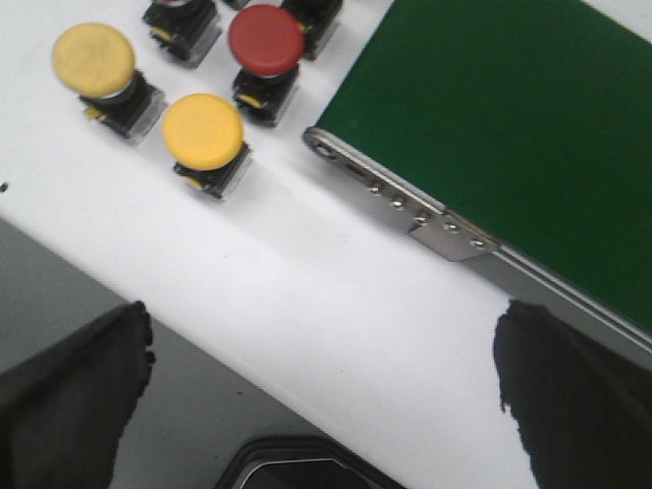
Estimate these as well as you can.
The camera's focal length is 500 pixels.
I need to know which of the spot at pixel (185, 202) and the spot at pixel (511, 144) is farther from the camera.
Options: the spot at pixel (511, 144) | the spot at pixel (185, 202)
the spot at pixel (185, 202)
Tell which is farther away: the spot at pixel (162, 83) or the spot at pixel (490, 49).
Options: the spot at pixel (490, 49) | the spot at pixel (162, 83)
the spot at pixel (162, 83)
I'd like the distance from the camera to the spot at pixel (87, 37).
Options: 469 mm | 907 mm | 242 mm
242 mm
